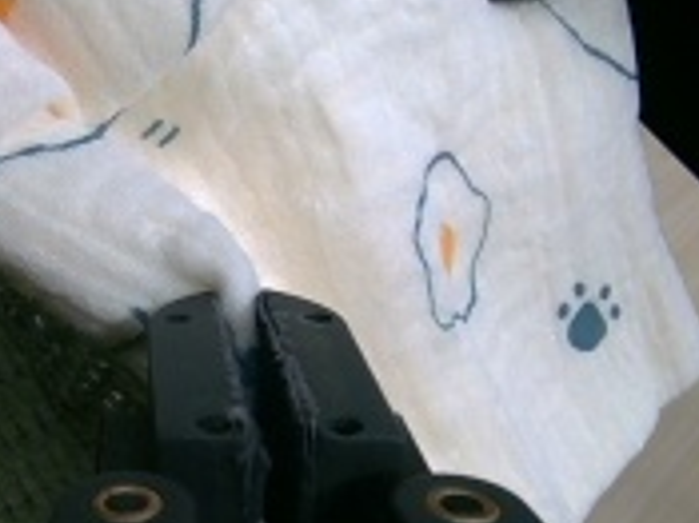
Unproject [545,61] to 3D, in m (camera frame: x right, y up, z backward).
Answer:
(0.035, 0.037, -0.176)

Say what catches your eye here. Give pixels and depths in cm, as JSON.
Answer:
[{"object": "cloth", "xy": [357, 133], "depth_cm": 13.9}]

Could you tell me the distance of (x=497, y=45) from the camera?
6.53 inches

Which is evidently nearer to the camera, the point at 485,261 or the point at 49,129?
the point at 49,129

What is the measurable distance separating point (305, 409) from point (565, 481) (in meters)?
0.112

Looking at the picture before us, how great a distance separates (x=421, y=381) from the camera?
0.500 ft

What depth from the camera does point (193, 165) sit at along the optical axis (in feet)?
0.401

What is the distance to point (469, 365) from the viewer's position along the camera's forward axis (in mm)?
164

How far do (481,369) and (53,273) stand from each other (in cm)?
9.0

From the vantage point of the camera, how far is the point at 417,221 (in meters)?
0.151

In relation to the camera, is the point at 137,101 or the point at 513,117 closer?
the point at 137,101

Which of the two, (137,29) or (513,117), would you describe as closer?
(137,29)

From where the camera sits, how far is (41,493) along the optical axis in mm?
301

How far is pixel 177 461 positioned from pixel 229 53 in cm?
6.7

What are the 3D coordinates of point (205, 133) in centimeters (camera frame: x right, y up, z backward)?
(-2.1, 1.8, -12.3)

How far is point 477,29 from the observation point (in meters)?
0.163

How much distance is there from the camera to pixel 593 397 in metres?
0.188

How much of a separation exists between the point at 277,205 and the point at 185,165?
1.7 cm
